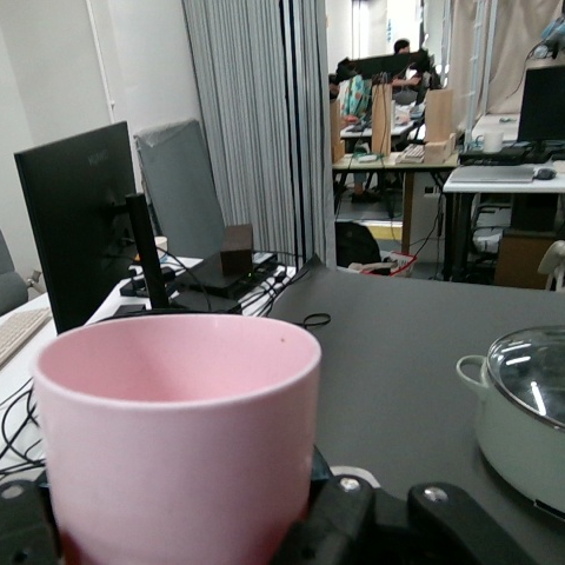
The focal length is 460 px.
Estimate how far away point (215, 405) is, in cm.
7.9
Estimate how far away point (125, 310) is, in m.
1.176
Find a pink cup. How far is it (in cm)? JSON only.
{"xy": [178, 418], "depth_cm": 7.7}
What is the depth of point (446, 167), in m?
2.264
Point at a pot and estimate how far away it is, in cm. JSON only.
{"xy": [533, 383], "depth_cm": 53.4}
